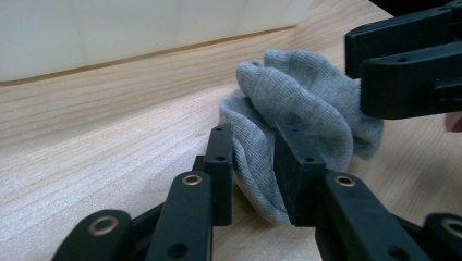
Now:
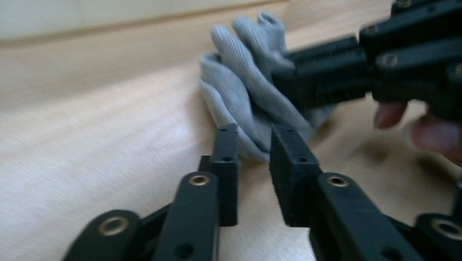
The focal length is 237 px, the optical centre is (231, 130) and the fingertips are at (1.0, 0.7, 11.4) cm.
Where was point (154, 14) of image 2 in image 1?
[157, 47]
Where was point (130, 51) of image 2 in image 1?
[131, 85]
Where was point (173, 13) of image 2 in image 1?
[178, 47]
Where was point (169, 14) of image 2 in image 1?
[173, 48]
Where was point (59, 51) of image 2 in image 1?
[59, 87]
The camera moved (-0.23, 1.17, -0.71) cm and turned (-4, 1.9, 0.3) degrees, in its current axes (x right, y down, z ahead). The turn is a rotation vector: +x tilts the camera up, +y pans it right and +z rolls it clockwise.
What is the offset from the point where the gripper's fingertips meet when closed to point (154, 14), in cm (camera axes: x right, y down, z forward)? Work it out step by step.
Same point in image 1: (157, 47)
Lens distortion: small
Corrected for the turn = (157, 47) rotated by (4, -1.9, -0.3) degrees = (146, 27)
Parallax in y = 27 - 14 = 13 px
Pixels from centre = 27 - 130 = -103 px
Depth = (focal length * move down - pixels from centre * move ahead) / parallax = (237 * 1.17 - (-103) * (-0.71)) / 13 = (277.29 - 73.13) / 13 = 204.16 / 13 = 15.7 cm
Right of the camera = (x - centre x) * depth / focal length = (154 - 231) * 15.7 / 237 = -5.1 cm
Down from the camera = (y - centre y) * depth / focal length = (14 - 130) * 15.7 / 237 = -7.7 cm
From the fingertips = (right, down, depth) - fingertips = (-5.1, -7.7, 15.7) - (1.0, 0.7, 11.4) = (-6.1, -8.4, 4.3) cm
Between the fingers? no
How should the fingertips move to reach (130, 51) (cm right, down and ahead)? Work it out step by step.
Same point in image 1: (131, 85)
Lens distortion: small
Corrected for the turn = (131, 85) rotated by (4, -1.9, -0.3) degrees = (120, 67)
Parallax in y = 67 - 51 = 16 px
Pixels from centre = 67 - 130 = -63 px
Depth = (focal length * move down - pixels from centre * move ahead) / parallax = (237 * 1.17 - (-63) * (-0.71)) / 16 = (277.29 - 44.73) / 16 = 232.56 / 16 = 14.5 cm
Right of the camera = (x - centre x) * depth / focal length = (130 - 231) * 14.5 / 237 = -6.2 cm
Down from the camera = (y - centre y) * depth / focal length = (51 - 130) * 14.5 / 237 = -4.8 cm
From the fingertips = (right, down, depth) - fingertips = (-6.2, -4.8, 14.5) - (1.0, 0.7, 11.4) = (-7.2, -5.5, 3.1) cm
Between the fingers? no
